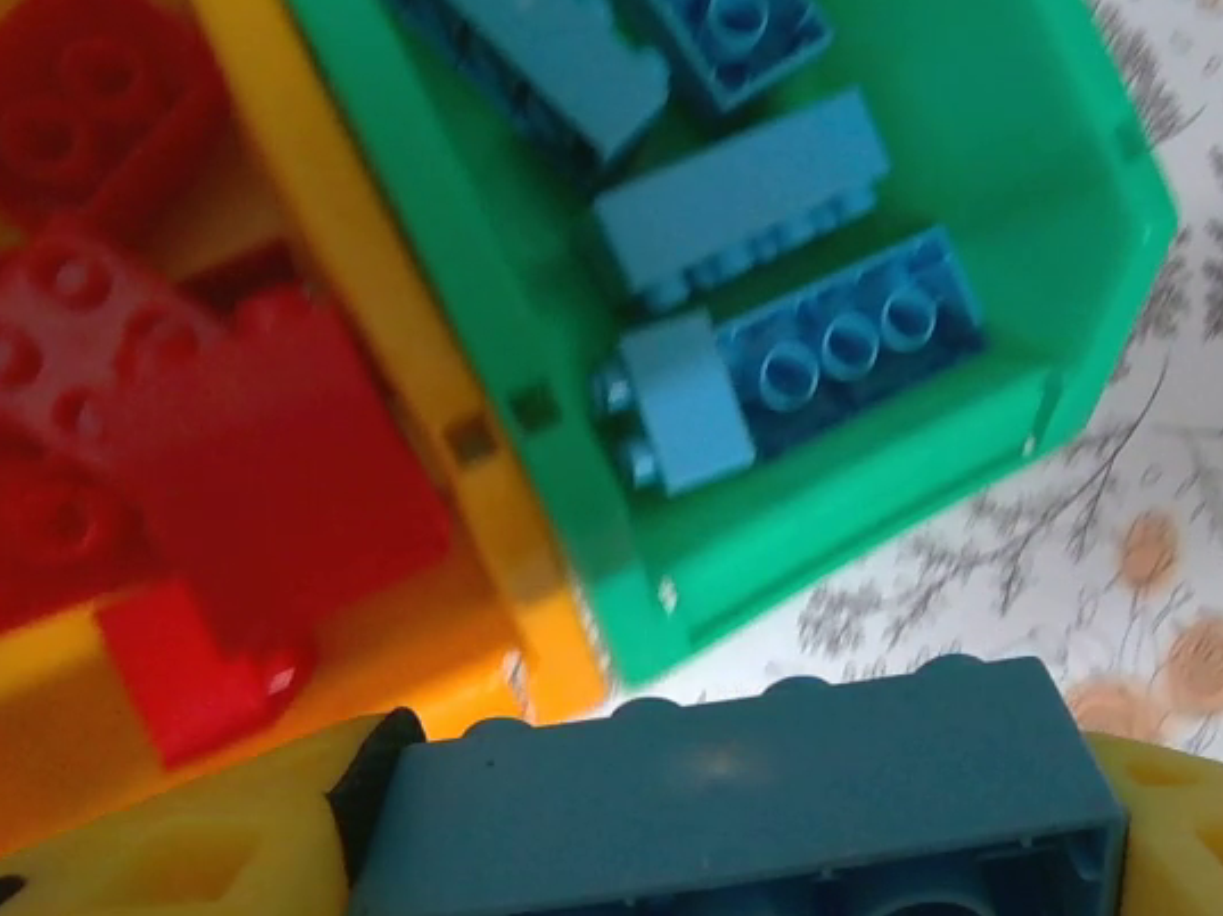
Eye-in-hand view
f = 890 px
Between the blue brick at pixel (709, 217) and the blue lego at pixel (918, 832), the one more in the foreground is the blue lego.
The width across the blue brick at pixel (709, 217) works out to three centimetres.
